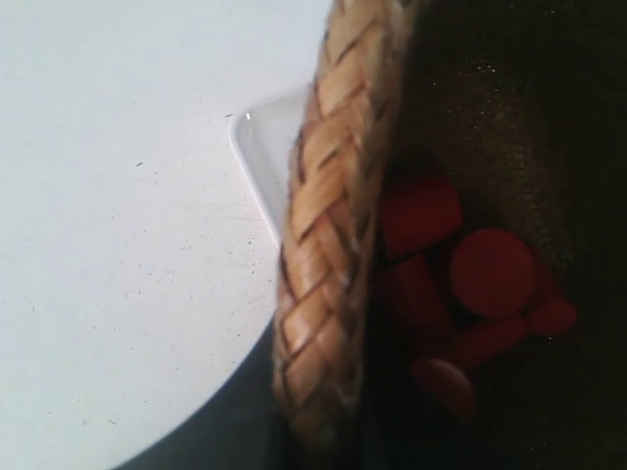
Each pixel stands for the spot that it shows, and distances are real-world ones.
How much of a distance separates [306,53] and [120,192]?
203 mm

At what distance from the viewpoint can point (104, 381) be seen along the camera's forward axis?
1.080 ft

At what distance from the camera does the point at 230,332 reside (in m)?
0.351

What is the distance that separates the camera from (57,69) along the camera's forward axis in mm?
394

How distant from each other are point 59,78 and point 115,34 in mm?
61

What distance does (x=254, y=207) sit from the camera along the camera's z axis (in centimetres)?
38.4

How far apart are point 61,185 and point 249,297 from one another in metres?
0.164

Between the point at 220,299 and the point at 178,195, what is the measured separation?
88 millimetres

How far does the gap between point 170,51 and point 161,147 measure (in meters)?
0.091

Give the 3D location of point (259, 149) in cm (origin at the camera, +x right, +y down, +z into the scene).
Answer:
(-4.3, -5.3, 39.6)

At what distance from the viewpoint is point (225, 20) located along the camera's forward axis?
43.7 centimetres

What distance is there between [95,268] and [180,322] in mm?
73

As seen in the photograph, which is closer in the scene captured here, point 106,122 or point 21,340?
point 21,340

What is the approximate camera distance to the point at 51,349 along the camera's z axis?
1.081 ft

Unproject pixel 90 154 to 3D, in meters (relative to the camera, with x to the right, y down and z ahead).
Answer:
(-0.171, -0.046, 0.375)

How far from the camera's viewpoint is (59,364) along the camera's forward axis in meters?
0.328

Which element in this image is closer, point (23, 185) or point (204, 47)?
point (23, 185)

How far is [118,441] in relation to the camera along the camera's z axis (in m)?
0.320

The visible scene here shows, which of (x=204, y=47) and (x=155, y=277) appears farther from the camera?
(x=204, y=47)

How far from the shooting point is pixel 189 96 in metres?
0.406

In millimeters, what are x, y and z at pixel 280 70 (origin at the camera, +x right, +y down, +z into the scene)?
(-28, -127, 428)
